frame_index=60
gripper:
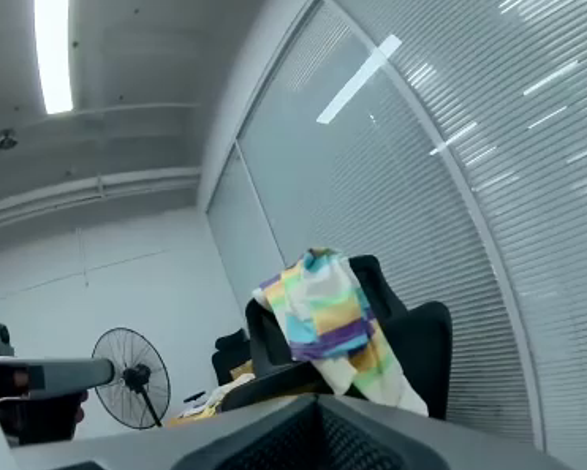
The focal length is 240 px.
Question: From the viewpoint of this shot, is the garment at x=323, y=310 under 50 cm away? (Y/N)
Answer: Y

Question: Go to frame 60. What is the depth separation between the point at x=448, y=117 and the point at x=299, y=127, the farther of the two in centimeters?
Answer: Roughly 55.4 cm farther from the camera.

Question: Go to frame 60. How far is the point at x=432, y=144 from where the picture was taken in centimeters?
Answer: Maybe 67.9 cm.

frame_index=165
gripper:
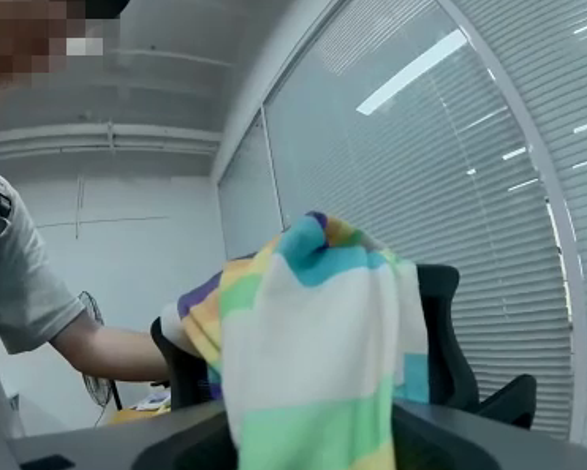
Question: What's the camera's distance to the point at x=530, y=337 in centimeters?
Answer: I'd say 35.1 cm.

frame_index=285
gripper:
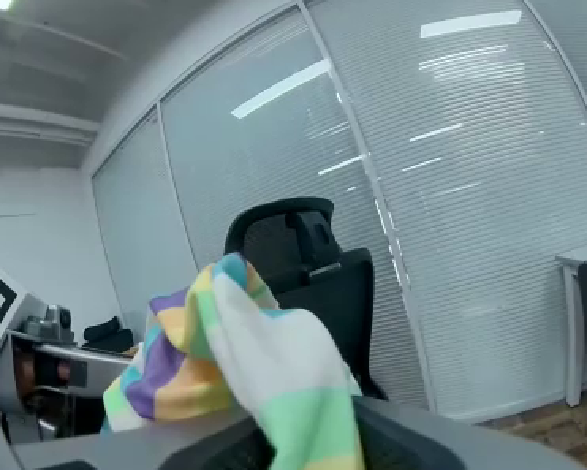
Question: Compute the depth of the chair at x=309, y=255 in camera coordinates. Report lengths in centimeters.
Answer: Estimated at 48.0 cm.

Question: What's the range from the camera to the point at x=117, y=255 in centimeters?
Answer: Maybe 171.1 cm.

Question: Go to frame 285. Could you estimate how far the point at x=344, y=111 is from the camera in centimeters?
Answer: It's roughly 100.6 cm from the lens.

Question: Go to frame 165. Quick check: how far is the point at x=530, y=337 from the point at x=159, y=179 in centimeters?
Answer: Best guess: 275.9 cm.

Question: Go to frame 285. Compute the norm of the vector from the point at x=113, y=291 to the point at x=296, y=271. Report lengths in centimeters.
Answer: About 205.9 cm, straight-line.

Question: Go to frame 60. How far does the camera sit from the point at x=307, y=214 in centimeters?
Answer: Somewhere near 122.7 cm.

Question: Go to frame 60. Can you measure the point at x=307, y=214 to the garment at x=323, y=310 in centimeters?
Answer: It comes to 94.3 cm.

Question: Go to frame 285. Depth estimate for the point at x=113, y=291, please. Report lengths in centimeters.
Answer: Approximately 177.7 cm.

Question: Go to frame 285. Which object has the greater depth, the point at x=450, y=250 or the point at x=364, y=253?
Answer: The point at x=450, y=250 is the more distant one.

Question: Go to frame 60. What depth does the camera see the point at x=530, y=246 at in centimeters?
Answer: About 47.0 cm from the camera.

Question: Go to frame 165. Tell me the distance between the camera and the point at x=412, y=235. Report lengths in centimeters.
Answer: The camera is 64.7 cm from the point at x=412, y=235.

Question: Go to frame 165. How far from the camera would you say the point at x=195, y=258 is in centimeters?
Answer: I'd estimate 213.4 cm.

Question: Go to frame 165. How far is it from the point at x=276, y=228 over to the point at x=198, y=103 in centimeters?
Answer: approx 207.0 cm

